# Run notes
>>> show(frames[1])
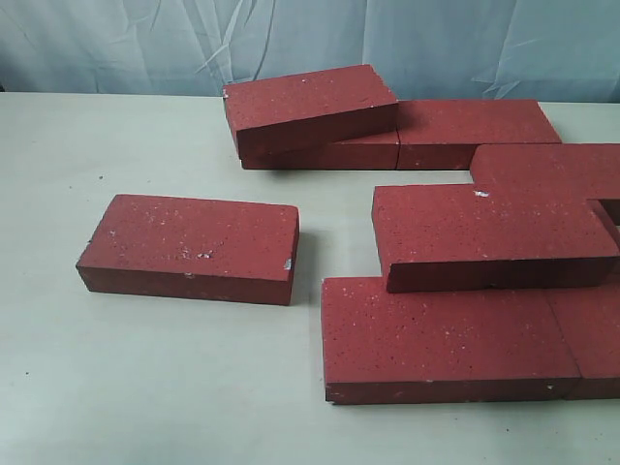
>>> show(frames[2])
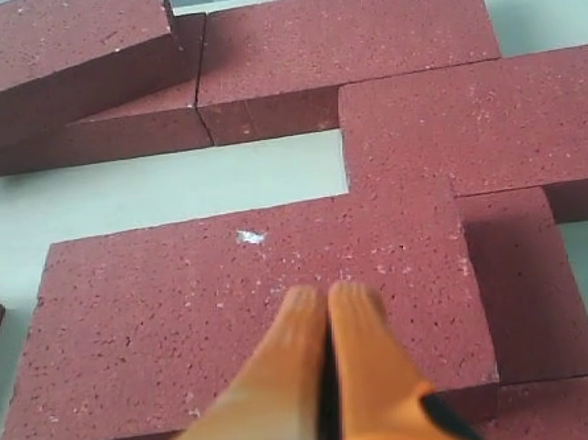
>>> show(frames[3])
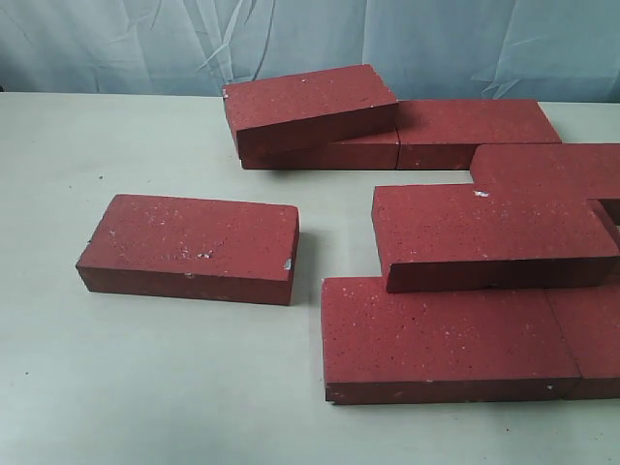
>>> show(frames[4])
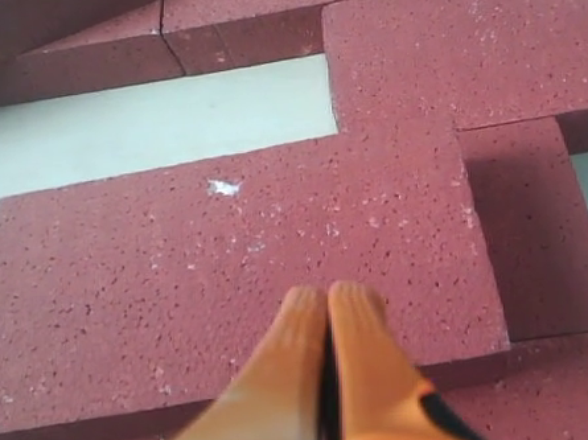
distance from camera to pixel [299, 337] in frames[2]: 9.6 cm
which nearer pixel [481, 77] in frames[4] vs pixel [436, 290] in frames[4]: pixel [436, 290] in frames[4]
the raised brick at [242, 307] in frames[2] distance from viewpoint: 34.4 cm
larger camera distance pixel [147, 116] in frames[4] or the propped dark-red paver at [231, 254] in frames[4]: pixel [147, 116] in frames[4]
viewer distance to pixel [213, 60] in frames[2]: 53.5 cm
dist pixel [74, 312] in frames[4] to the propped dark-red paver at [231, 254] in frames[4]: 7.5 cm
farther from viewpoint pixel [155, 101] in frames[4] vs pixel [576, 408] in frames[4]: pixel [155, 101] in frames[4]
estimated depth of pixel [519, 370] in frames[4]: 30.0 cm
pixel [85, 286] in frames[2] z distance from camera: 37.3 cm
